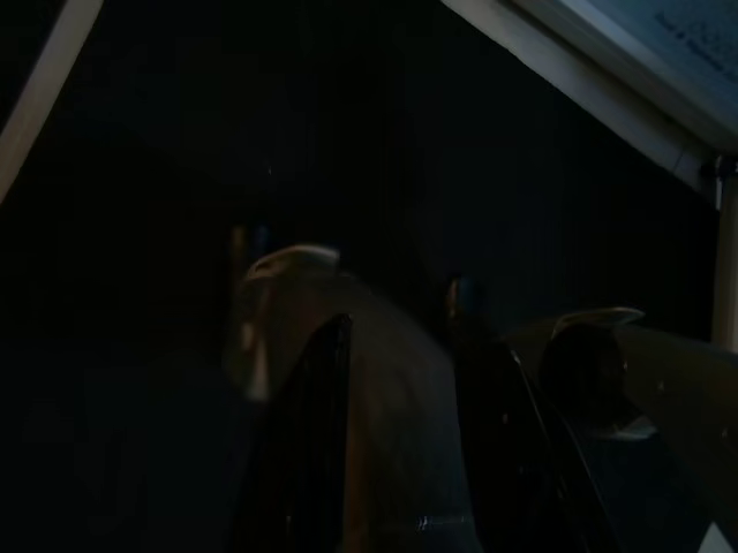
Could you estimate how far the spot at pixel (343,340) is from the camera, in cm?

9.4

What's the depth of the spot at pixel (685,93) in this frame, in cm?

71.5

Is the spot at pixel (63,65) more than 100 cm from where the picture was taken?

No

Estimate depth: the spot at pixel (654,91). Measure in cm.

72.7

